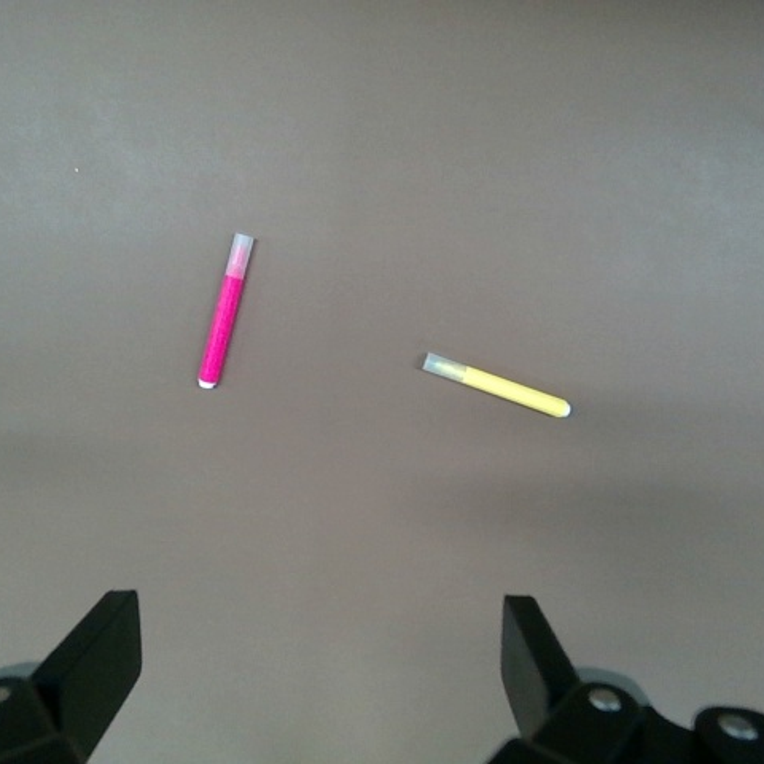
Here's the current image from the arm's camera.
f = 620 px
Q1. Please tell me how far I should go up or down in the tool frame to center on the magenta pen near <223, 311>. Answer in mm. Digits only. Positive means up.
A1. 80

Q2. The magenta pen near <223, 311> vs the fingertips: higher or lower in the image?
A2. higher

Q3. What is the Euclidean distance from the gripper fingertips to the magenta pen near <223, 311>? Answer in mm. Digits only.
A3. 385

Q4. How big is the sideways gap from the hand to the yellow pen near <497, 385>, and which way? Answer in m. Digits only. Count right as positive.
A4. 0.124

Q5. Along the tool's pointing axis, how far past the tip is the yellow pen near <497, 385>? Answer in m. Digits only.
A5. 0.367

